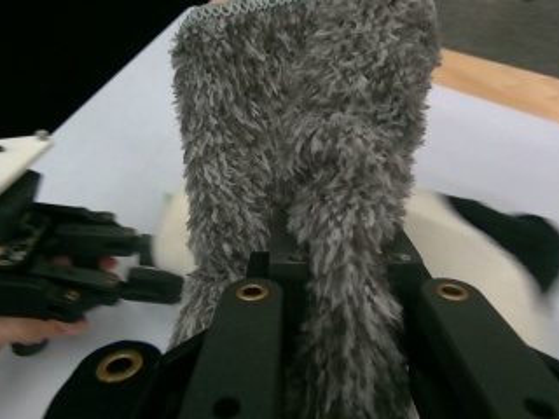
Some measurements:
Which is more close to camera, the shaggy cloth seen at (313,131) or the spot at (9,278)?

the shaggy cloth seen at (313,131)

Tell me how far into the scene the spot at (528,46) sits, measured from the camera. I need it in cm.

119.6 cm

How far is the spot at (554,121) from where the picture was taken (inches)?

12.7 in

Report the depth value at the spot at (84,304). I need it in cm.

22.3 cm

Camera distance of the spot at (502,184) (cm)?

28.8 cm

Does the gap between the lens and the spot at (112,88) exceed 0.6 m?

no

